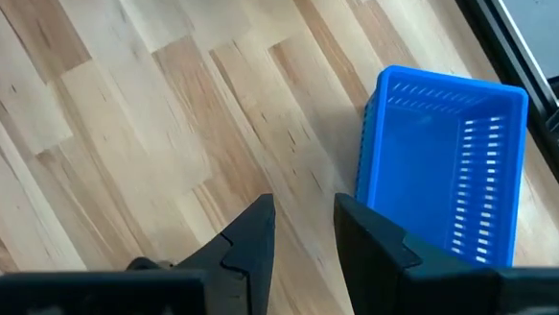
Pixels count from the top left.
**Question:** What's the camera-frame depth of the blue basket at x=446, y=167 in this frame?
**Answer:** 11.5 inches

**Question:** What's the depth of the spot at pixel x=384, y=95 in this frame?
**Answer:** 8.8 inches

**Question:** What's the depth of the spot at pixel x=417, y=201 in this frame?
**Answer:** 11.4 inches

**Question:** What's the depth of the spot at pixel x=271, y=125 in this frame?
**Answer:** 11.1 inches

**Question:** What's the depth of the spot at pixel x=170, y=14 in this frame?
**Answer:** 10.8 inches

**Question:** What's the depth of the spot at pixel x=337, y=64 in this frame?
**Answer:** 11.5 inches

